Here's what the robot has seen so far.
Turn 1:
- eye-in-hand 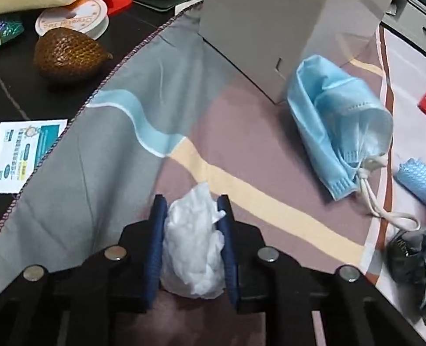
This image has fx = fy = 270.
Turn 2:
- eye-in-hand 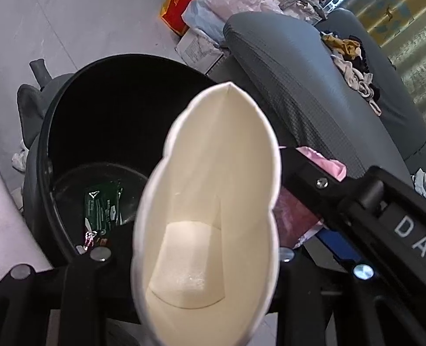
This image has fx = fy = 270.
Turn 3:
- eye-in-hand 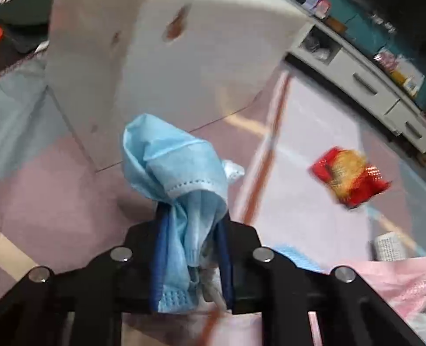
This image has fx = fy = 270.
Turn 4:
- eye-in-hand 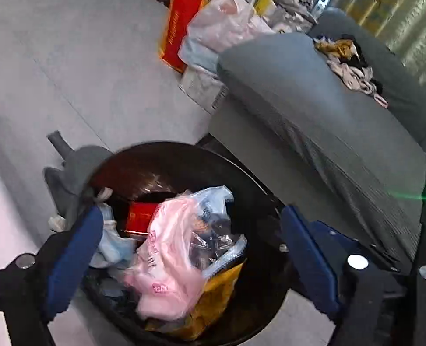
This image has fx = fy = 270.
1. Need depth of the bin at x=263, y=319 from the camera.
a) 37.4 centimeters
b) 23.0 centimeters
b
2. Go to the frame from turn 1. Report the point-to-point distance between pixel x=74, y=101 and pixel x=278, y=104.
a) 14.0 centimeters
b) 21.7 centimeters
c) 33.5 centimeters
a
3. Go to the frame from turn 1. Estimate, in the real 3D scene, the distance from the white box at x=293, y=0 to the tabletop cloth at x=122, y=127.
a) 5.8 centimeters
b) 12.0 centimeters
b
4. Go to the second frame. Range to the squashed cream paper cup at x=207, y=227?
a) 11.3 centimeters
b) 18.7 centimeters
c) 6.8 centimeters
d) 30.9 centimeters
a
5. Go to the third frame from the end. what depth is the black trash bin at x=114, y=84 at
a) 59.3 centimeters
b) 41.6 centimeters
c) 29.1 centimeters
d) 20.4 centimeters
d
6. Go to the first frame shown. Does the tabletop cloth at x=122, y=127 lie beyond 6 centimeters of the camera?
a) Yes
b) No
a
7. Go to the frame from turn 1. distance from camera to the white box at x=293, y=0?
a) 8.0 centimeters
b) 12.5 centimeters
b
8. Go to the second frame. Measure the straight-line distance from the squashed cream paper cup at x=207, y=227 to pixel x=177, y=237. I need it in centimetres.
1.3 centimeters
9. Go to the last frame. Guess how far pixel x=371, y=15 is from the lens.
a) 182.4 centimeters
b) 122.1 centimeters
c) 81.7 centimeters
b
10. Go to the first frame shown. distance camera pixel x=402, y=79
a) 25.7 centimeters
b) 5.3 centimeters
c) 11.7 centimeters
a
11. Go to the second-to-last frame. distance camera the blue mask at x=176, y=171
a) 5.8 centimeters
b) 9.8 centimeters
b
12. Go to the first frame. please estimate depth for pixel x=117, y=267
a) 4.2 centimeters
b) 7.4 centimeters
b
